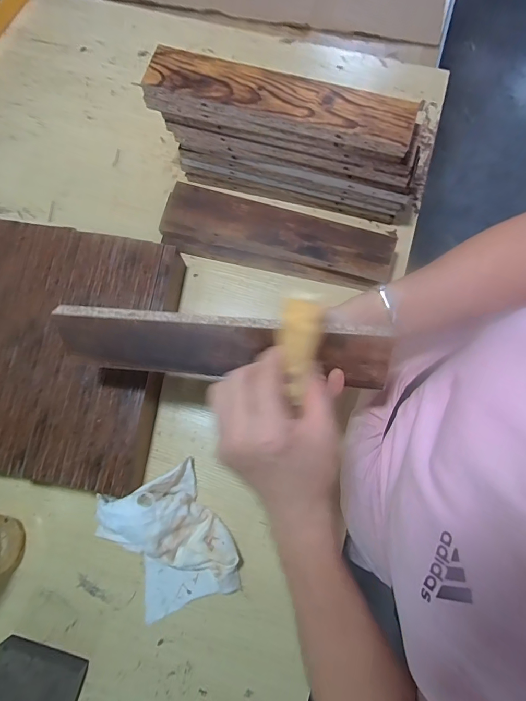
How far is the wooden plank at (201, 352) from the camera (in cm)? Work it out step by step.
Endpoints: (59, 335), (391, 361)
True span ≈ 31.0 cm
Span in pixels = sqrt((391 - 59)^2 + (361 - 335)^2) = 333 px
Focal length ≈ 390 px
Distance = focal length * true span / span in pixels = 390 * 31.0 / 333 = 36.3 cm
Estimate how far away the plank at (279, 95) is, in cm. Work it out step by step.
Endpoints: (144, 72), (412, 130)
True span ≈ 31.4 cm
Span in pixels = sqrt((412 - 144)^2 + (130 - 72)^2) = 274 px
Distance = focal length * true span / span in pixels = 390 * 31.4 / 274 = 44.7 cm
